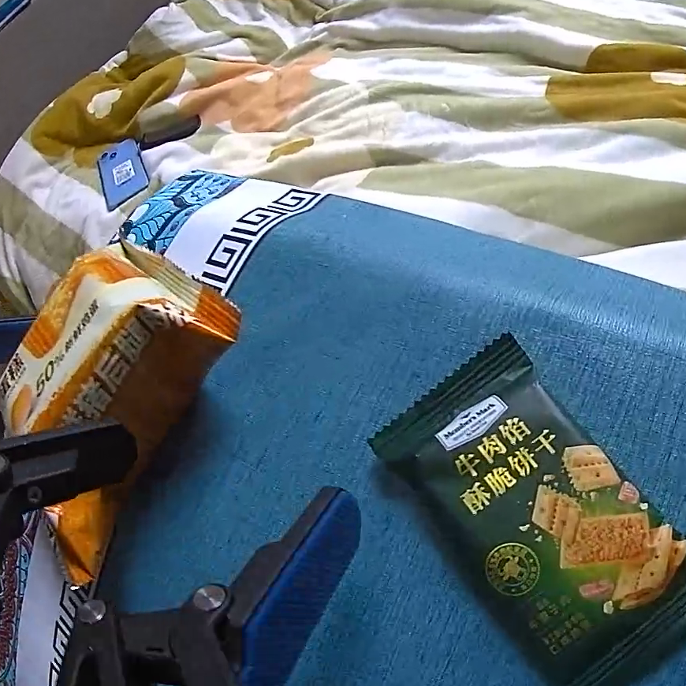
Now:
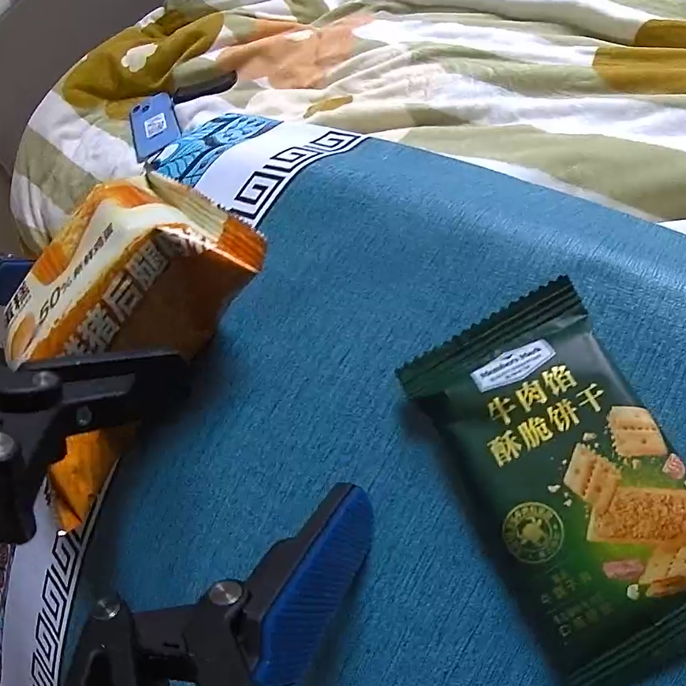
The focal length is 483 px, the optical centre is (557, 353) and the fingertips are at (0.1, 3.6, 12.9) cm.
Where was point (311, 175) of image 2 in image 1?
[277, 237]
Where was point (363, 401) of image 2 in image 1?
[338, 454]
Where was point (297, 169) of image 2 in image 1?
[263, 232]
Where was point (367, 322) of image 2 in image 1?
[337, 380]
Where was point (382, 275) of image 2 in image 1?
[347, 335]
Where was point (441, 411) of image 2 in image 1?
[413, 472]
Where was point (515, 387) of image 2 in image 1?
[476, 443]
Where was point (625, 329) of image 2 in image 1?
[570, 375]
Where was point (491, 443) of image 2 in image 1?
[462, 496]
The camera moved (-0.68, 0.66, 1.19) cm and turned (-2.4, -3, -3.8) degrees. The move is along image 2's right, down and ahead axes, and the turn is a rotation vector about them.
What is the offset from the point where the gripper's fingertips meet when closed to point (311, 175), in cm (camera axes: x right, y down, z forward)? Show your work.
In image 1: (277, 237)
Lens distortion: too large to triangulate
Depth by eye ≈ 15.3 cm
Right of the camera ≈ -9.1 cm
Down from the camera ≈ -6.6 cm
From the fingertips = (right, down, depth) − fingertips = (-9.1, -6.6, 15.3) − (0.1, 3.6, 12.9) = (-9.2, -10.2, 2.4) cm
Would the fingertips close on that exact spot? no
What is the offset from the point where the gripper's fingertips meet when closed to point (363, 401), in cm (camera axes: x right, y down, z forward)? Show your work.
In image 1: (338, 454)
Lens distortion: too large to triangulate
Depth by eye ≈ 11.2 cm
Right of the camera ≈ -4.8 cm
Down from the camera ≈ 1.2 cm
From the fingertips = (right, down, depth) − fingertips = (-4.8, 1.2, 11.2) − (0.1, 3.6, 12.9) = (-4.9, -2.4, -1.7) cm
Would the fingertips close on that exact spot? no
